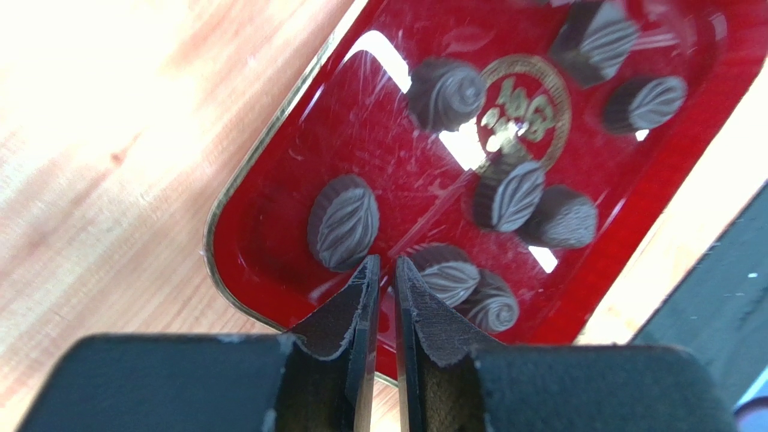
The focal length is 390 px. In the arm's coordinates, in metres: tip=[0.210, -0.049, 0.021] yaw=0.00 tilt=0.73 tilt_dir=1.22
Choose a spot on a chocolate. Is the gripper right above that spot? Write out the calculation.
Chocolate: at (342, 230)
Going straight down, the gripper lands at: (377, 258)
Gap right in the image ≈ -0.017 m
Gap up in the image ≈ 0.016 m
Image right, in the arm's axes = (cos(yaw), sin(yaw)) = (cos(0.00), sin(0.00)) = (1.000, 0.000)
Image up, in the arm's axes = (-sin(yaw), cos(yaw)) = (0.000, 1.000)
Move = gap right · image right + gap up · image up = -0.017 · (1.000, 0.000) + 0.016 · (0.000, 1.000) = (-0.017, 0.016) m
Goal = tip + move = (0.210, -0.049) + (-0.017, 0.016) = (0.193, -0.033) m
Length of the move = √((-0.017)² + 0.016²) = 0.023 m
Lined up (within 0.02 m)? 0.023 ≥ 0.02, so no
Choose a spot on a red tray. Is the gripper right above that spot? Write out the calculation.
Red tray: at (342, 131)
Going straight down, the gripper lands at: (377, 258)
Gap right in the image ≈ -0.015 m
Gap up in the image ≈ 0.052 m
Image right, in the arm's axes = (cos(yaw), sin(yaw)) = (cos(0.00), sin(0.00)) = (1.000, 0.000)
Image up, in the arm's axes = (-sin(yaw), cos(yaw)) = (0.000, 1.000)
Move = gap right · image right + gap up · image up = -0.015 · (1.000, 0.000) + 0.052 · (0.000, 1.000) = (-0.015, 0.052) m
Goal = tip + move = (0.210, -0.049) + (-0.015, 0.052) = (0.195, 0.003) m
Length of the move = √((-0.015)² + 0.052²) = 0.054 m
Lined up (within 0.02 m)? 0.054 ≥ 0.02, so no
